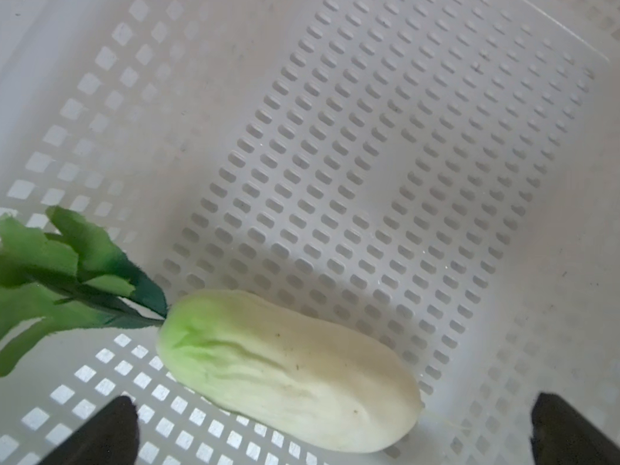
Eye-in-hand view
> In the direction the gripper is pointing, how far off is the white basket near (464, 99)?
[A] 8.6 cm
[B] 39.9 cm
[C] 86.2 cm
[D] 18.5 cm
D
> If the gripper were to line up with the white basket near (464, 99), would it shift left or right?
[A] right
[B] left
A
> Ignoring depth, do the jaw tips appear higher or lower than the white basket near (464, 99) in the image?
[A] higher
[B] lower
B
